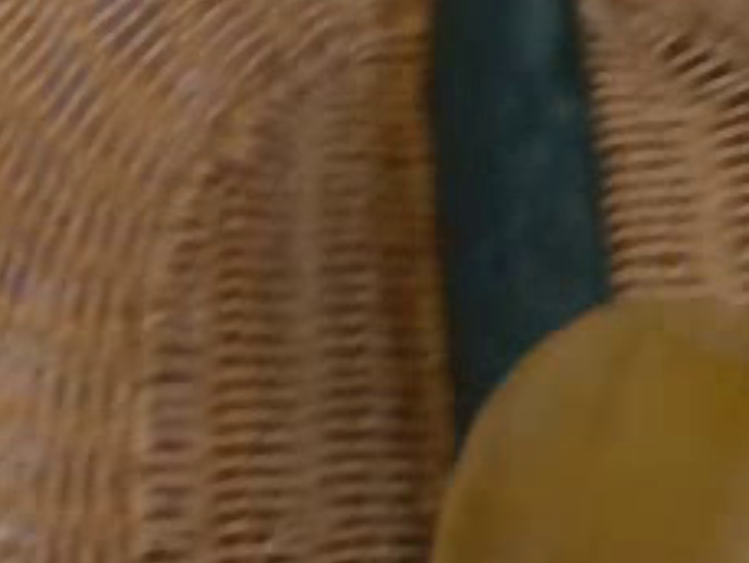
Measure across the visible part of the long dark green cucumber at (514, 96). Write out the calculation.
Actual size ≈ 3.2 cm
Edges: (431, 104), (590, 89)
Size in the image = √((590 − 431)² + (104 − 89)²) = 160 px
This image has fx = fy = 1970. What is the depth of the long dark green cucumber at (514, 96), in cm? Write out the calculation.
Distance = focal length × actual size / size in the image = 1970 × 3.2 / 160 = 39.4 cm
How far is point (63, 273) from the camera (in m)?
0.433
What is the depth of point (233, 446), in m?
0.422
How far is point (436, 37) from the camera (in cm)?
40.1
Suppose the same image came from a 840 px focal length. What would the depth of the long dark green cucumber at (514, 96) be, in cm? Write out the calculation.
Distance = focal length × actual size / size in the image = 840 × 3.2 / 160 = 16.8 cm
